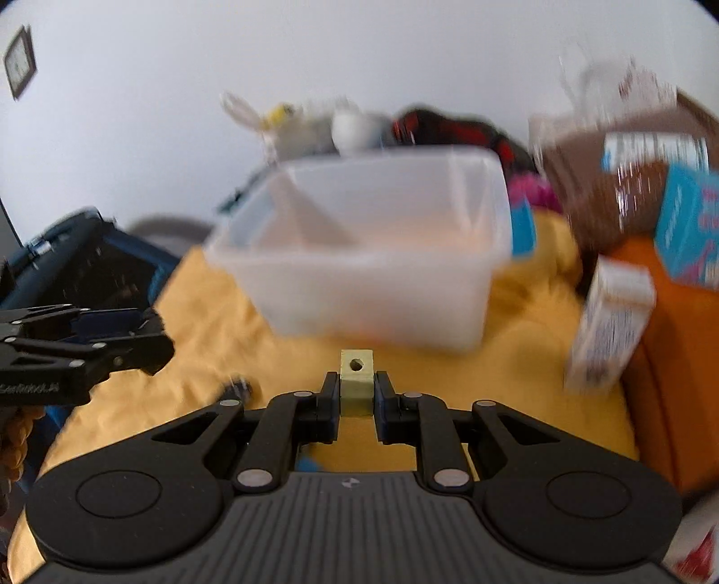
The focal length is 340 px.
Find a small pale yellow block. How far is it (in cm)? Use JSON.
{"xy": [355, 361], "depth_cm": 13.6}
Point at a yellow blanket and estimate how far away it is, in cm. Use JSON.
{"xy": [218, 333], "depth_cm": 39.1}
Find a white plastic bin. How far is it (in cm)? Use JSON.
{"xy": [380, 280], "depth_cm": 25.6}
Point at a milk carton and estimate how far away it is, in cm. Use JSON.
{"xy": [623, 297], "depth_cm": 18.0}
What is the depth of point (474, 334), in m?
0.29
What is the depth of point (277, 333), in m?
0.38
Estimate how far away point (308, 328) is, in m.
0.35
